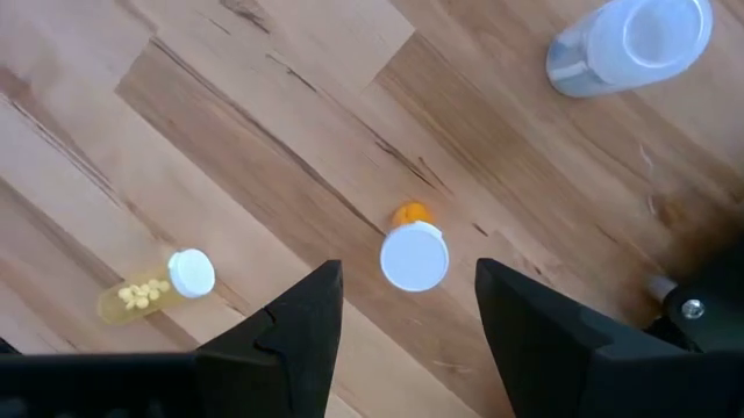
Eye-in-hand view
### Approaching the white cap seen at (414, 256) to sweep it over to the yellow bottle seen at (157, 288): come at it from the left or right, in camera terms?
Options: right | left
right

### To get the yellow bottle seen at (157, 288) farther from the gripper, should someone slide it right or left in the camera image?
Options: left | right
left

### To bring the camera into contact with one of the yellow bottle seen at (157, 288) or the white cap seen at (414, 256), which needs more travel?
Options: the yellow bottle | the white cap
the yellow bottle

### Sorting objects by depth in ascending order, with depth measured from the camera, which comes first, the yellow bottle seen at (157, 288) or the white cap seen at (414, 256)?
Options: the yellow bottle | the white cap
the white cap

